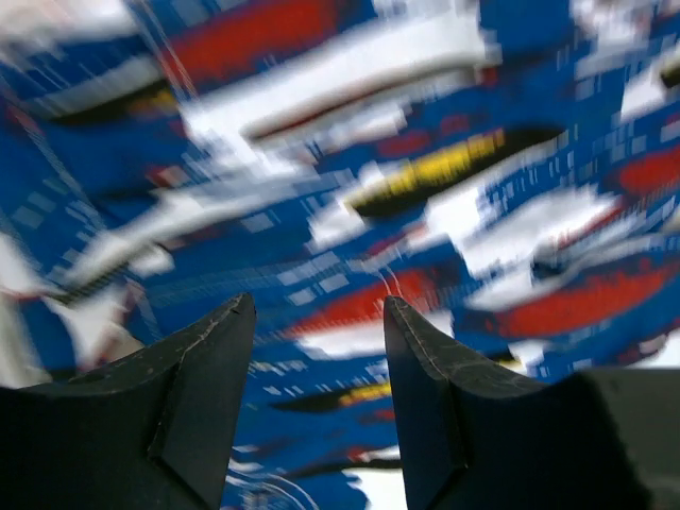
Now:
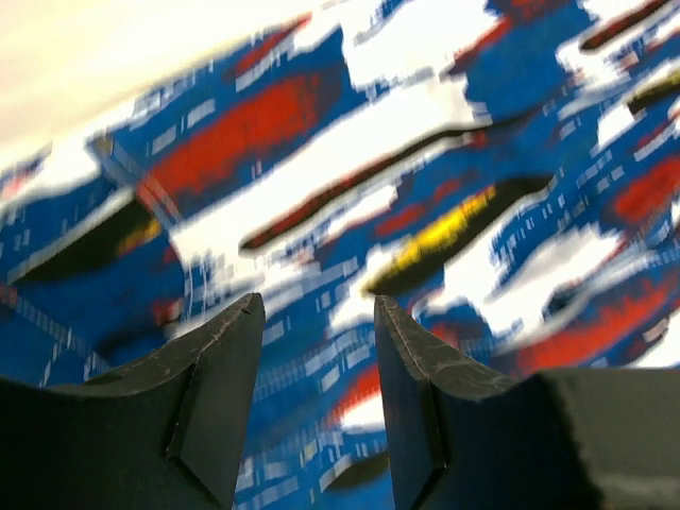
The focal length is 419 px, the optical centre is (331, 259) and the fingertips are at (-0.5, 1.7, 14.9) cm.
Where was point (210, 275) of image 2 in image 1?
[210, 153]
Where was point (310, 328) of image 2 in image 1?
[294, 230]
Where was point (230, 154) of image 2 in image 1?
[249, 43]
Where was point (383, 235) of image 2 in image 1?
[383, 155]
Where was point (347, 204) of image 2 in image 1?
[353, 115]
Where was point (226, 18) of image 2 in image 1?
out of view
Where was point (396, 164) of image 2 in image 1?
[406, 86]
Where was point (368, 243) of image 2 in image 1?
[366, 159]
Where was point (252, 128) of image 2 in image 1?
[271, 19]
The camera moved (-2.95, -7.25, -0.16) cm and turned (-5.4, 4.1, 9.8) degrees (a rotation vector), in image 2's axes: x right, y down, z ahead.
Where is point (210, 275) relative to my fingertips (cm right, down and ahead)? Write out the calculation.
Match in image 1: (210, 153)
Lens distortion: small
With the camera's turn undone = (210, 153) rotated by (5.4, -4.1, -9.8) degrees = (152, 133)
Shift in y = 133 − 275 = -142 px
Pixels from centre = 133 − 259 = -126 px
Depth = (focal length × move down − pixels from centre × move ahead) / shift = (419 × (-7.25) − (-126) × (-0.16)) / (-142) = (-3037.75 − 20.16) / (-142) = -3057.91 / (-142) = 21.5 cm
Right of the camera = (x − centre x) × depth / focal length = (210 − 331) × 21.5 / 419 = -6.2 cm
Down from the camera = (y − centre y) × depth / focal length = (275 − 259) × 21.5 / 419 = 0.8 cm
Offset = (right, down, depth) − fingertips = (-6.2, 0.8, 21.5) − (-0.5, 1.7, 14.9) = (-5.7, -0.9, 6.6) cm
Between the fingers? no
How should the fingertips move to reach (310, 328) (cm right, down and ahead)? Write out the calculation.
Match in image 1: (294, 230)
Lens distortion: small
With the camera's turn undone = (294, 230) rotated by (5.4, -4.1, -9.8) degrees = (255, 199)
Shift in y = 199 − 328 = -129 px
Pixels from centre = 199 − 259 = -60 px
Depth = (focal length × move down − pixels from centre × move ahead) / shift = (419 × (-7.25) − (-60) × (-0.16)) / (-129) = (-3037.75 − 9.6) / (-129) = -3047.35 / (-129) = 23.6 cm
Right of the camera = (x − centre x) × depth / focal length = (310 − 331) × 23.6 / 419 = -1.2 cm
Down from the camera = (y − centre y) × depth / focal length = (328 − 259) × 23.6 / 419 = 3.9 cm
Offset = (right, down, depth) − fingertips = (-1.2, 3.9, 23.6) − (-0.5, 1.7, 14.9) = (-0.7, 2.2, 8.7) cm
Between the fingers? no
